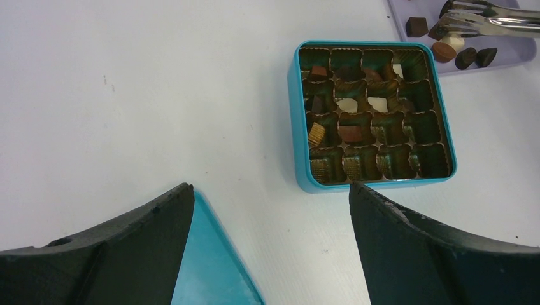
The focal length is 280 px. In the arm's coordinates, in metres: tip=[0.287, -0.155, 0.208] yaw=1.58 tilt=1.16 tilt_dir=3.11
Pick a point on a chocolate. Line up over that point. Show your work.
Chocolate: pixel (417, 23)
Spot straight below the gripper: (257, 211)
Offset right in the picture ≈ 0.238 m
Offset up in the picture ≈ 0.273 m
Picture right, in the arm's axes = (cos(yaw), sin(yaw)) = (cos(1.58), sin(1.58)) = (-0.009, 1.000)
Picture up, in the arm's axes = (-sin(yaw), cos(yaw)) = (-1.000, -0.009)
Move = offset right · picture right + offset up · picture up = 0.238 · (-0.009, 1.000) + 0.273 · (-1.000, -0.009) = (-0.275, 0.236) m
Goal = tip + move = (0.287, -0.155) + (-0.275, 0.236) = (0.012, 0.081) m
Distance to move = √((-0.275)² + 0.236²) = 0.362 m
Lined up before moving (within 0.02 m)? 0.362 ≥ 0.02, so no
